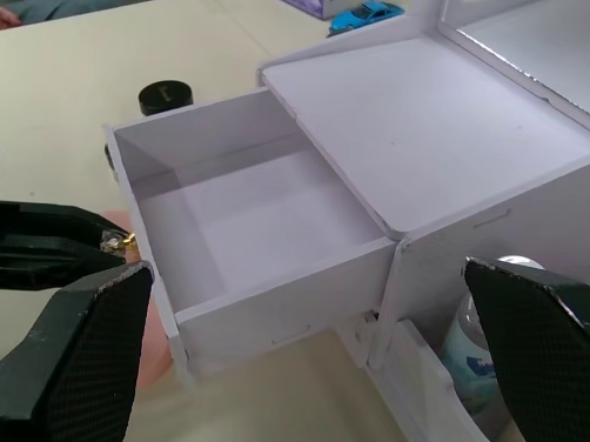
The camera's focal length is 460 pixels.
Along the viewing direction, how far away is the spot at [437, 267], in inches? 8.2 in.
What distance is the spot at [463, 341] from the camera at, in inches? 8.2 in.
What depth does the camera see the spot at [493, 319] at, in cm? 9.4 cm.
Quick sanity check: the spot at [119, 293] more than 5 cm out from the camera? Yes.
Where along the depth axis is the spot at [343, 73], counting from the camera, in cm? 28.5 cm.
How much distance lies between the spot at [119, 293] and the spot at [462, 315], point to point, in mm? 168 mm.
